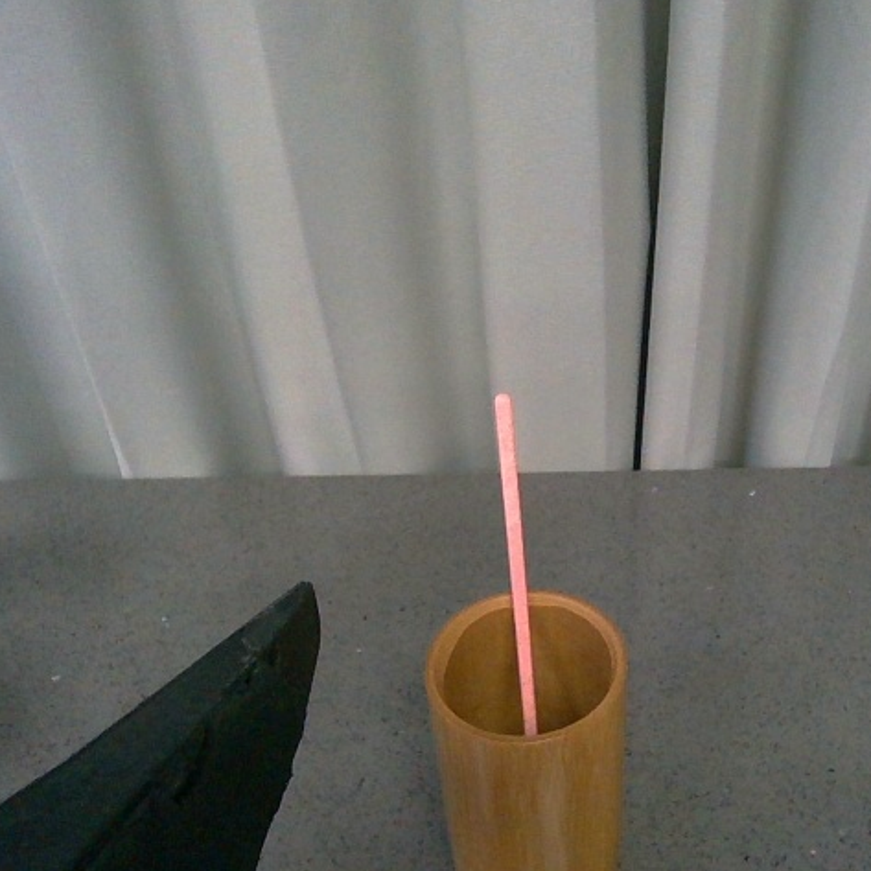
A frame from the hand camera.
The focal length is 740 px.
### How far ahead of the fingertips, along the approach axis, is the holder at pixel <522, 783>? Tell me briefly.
Looks like 92 mm.

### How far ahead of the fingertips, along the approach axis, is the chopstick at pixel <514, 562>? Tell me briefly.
Looks like 168 mm.

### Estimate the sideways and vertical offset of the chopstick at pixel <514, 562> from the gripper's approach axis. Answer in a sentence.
Shift 22 mm left and 131 mm down.

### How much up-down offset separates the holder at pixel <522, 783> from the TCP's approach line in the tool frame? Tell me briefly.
172 mm down relative to the gripper axis.

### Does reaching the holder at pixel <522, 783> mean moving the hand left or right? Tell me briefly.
Left!

